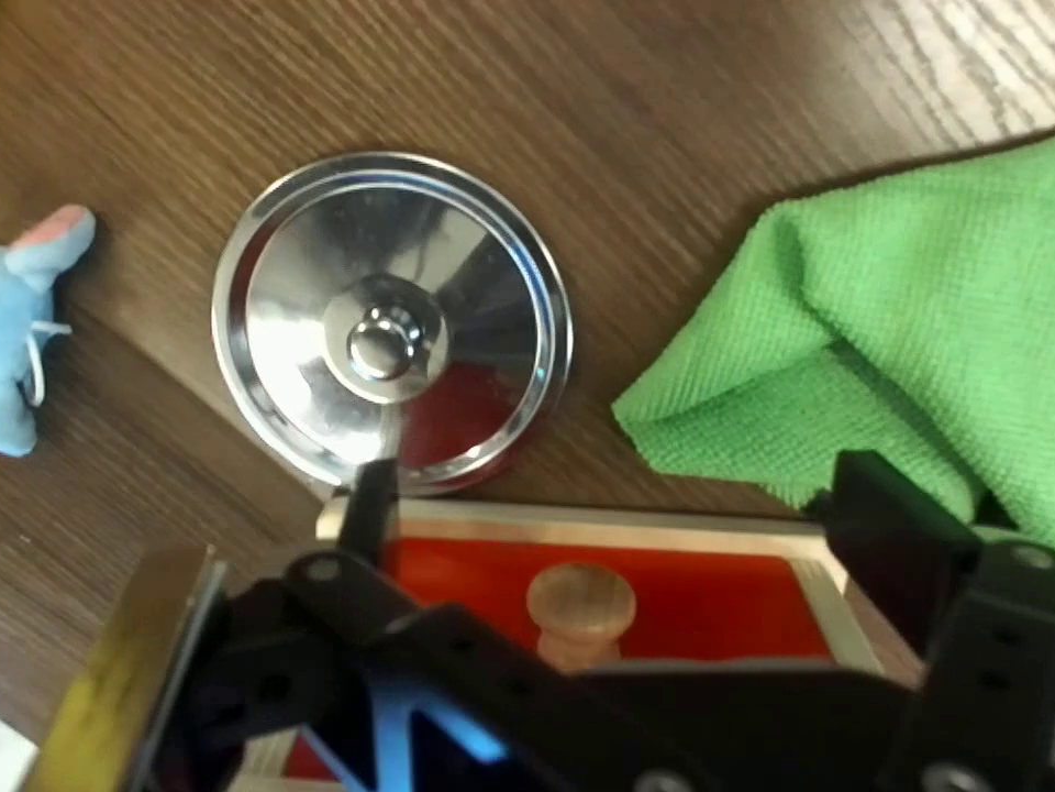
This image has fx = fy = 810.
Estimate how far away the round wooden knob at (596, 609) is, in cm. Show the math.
Actual size: about 2.3 cm
Edges: (535, 625), (636, 600)
Apparent size = sqrt((636 - 535)^2 + (625 - 600)^2) = 104 px
Depth = focal length * actual size / apparent size = 810 * 2.3 / 104 = 17.9 cm
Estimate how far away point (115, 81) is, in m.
0.207
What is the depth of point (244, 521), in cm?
25.4
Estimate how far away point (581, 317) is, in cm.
21.5
